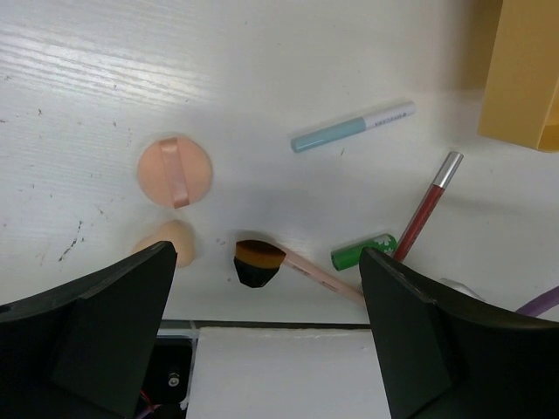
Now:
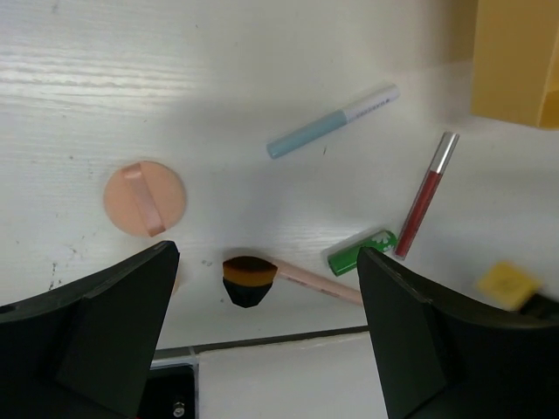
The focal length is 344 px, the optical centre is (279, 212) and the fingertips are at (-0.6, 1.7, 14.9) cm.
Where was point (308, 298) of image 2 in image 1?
[309, 288]
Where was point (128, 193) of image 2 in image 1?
[162, 164]
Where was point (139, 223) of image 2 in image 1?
[167, 194]
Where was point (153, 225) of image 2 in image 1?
[179, 198]
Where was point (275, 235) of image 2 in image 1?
[286, 224]
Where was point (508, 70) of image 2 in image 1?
[516, 97]
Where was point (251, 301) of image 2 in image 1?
[258, 282]
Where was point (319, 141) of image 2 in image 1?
[339, 143]
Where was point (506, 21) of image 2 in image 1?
[518, 55]
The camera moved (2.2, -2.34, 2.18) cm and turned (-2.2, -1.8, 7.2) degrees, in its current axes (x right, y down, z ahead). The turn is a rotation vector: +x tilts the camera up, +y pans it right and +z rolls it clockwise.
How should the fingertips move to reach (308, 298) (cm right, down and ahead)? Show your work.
Match in image 1: (309, 288)
Lens distortion: small
Without the rotation = (309, 288) rotated by (2.2, 1.8, -7.2) degrees = (328, 270)
Shift in y = 270 - 298 = -28 px
Pixels from centre = 270 - 212 = 58 px
Depth = (focal length * move down - pixels from centre * move ahead) / shift = (344 * (-2.34) - 58 * 2.18) / (-28) = (-804.96 - 126.44) / (-28) = -931.4 / (-28) = 33.3 cm
Right of the camera = (x - centre x) * depth / focal length = (308 - 279) * 33.3 / 344 = 2.8 cm
Down from the camera = (y - centre y) * depth / focal length = (298 - 212) * 33.3 / 344 = 8.3 cm
Offset = (right, down, depth) - fingertips = (2.8, 8.3, 33.3) - (-0.6, 1.7, 14.9) = (3.4, 6.6, 18.4) cm
Between the fingers? no
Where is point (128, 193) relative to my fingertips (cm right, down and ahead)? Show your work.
Match in image 1: (162, 164)
Lens distortion: small
Without the rotation = (162, 164) rotated by (2.2, 1.8, -7.2) degrees = (167, 165)
Shift in x = 167 - 128 = 39 px
Pixels from centre = 167 - 279 = -112 px
Depth = (focal length * move right - pixels from centre * move ahead) / shift = (344 * 2.2 - (-112) * 2.18) / 39 = (756.8 - (-244.16)) / 39 = 1000.96 / 39 = 25.7 cm
Right of the camera = (x - centre x) * depth / focal length = (128 - 279) * 25.7 / 344 = -11.3 cm
Down from the camera = (y - centre y) * depth / focal length = (193 - 212) * 25.7 / 344 = -1.4 cm
Offset = (right, down, depth) - fingertips = (-11.3, -1.4, 25.7) - (-0.6, 1.7, 14.9) = (-10.7, -3.1, 10.8) cm
Between the fingers? no
